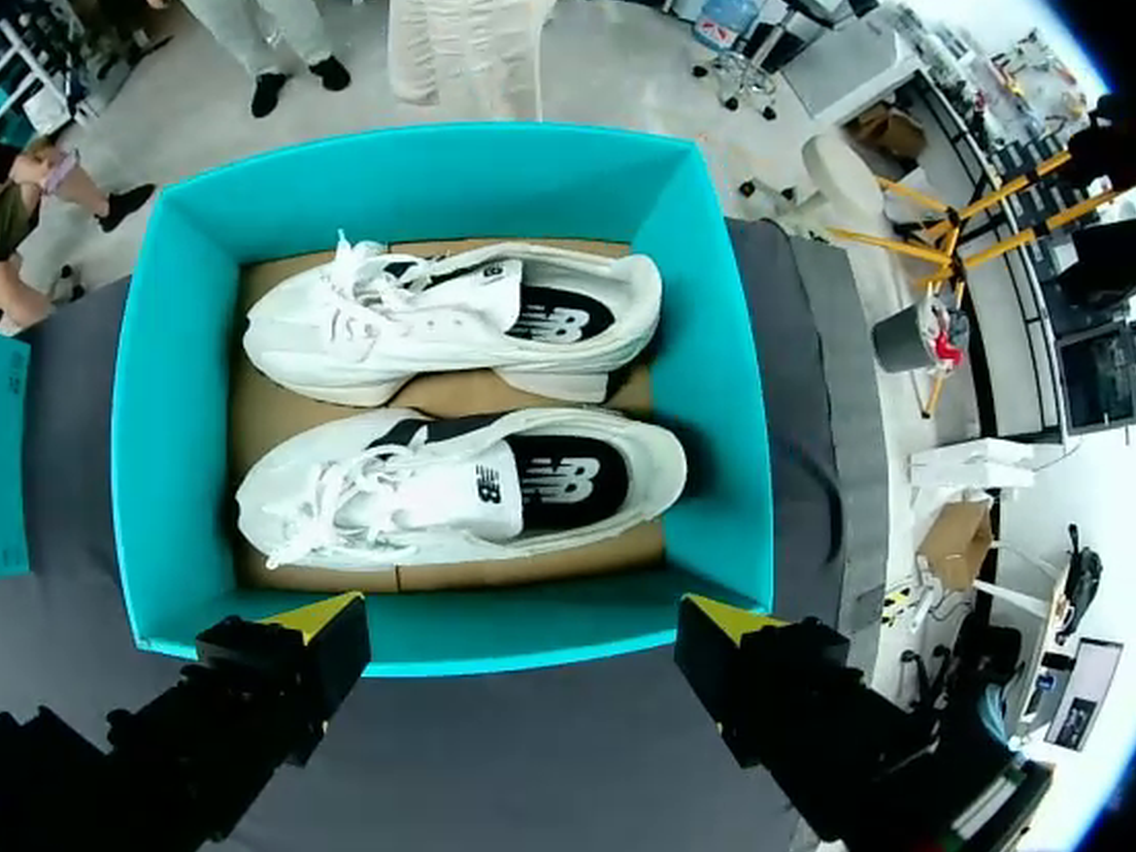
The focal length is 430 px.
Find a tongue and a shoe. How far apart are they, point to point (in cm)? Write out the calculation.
Tongue: pixel (473, 494), depth ≈ 22.8 cm
Shoe: pixel (380, 487), depth ≈ 22.6 cm
Gap in the image plane ≈ 5.1 cm
Depth gap = 22.8 − 22.6 = 0.2 cm
Distance = √(gap in the image plane² + depth gap²) = √(5.1² + 0.2²) = 5.1 cm
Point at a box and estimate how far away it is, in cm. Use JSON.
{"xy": [431, 182], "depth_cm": 25.1}
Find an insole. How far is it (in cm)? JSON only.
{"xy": [572, 477], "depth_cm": 28.0}
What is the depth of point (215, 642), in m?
0.063
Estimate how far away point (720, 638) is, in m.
0.084
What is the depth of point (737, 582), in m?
0.229
